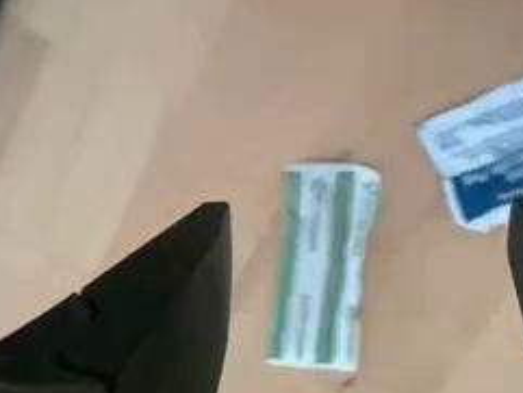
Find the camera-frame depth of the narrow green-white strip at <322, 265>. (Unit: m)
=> From the viewpoint of this photo, the narrow green-white strip at <322, 265> is 0.258 m away.
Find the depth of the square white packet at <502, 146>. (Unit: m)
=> From the viewpoint of this photo, the square white packet at <502, 146> is 0.243 m away.
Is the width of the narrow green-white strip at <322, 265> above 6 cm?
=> No.
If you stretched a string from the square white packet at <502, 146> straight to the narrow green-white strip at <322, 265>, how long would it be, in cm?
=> The straight-line distance between the square white packet at <502, 146> and the narrow green-white strip at <322, 265> is 7.8 cm.
